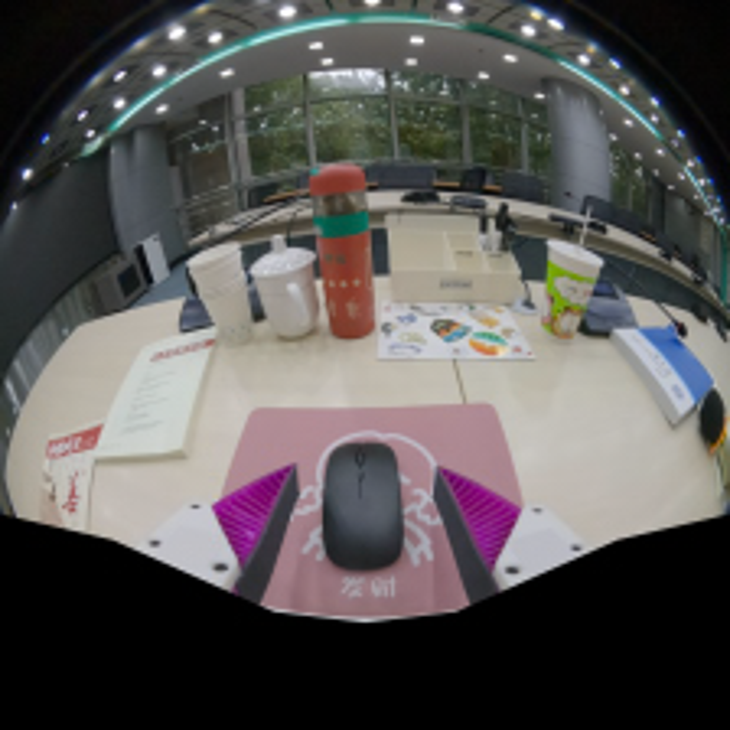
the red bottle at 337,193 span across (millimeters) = 58
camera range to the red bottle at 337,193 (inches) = 10.7
